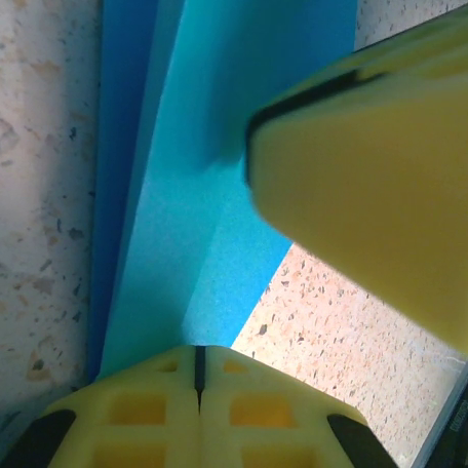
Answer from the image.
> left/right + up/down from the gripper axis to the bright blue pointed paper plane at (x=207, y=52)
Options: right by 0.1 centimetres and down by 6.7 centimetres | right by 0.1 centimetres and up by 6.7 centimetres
right by 0.1 centimetres and up by 6.7 centimetres
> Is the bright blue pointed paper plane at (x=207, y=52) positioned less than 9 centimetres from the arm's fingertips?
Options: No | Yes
Yes
